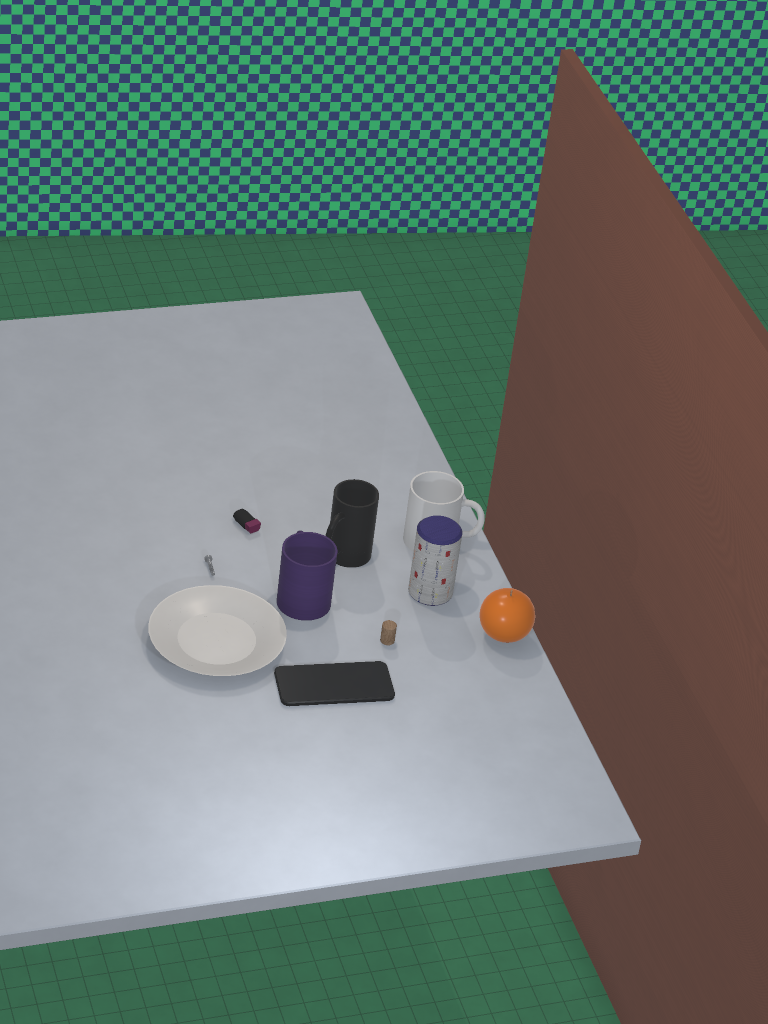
<question>Find out if the can at (435, 560) is farther than 9.6m from the camera
Format: JSON</question>
<answer>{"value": false}</answer>
<question>How far does the camera sit from the phone at (334, 683)? (Unit: m) Format: JSON</question>
<answer>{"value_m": 3.90}</answer>
<question>distance from camera to the cylinder at (388, 632)? (Unit: m) Format: JSON</question>
<answer>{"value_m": 3.97}</answer>
<question>What's the camera's distance to the mug at (438, 502)? (Unit: m) Format: JSON</question>
<answer>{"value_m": 4.18}</answer>
<question>Determine whether the surface at (251, 670) is positioned at a distance of less than 2m from the camera. Format: JSON</question>
<answer>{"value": false}</answer>
<question>From where the camera is, is the surface at (197, 552) the more distant one compared to the surface at (533, 589)? Format: JSON</question>
<answer>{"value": false}</answer>
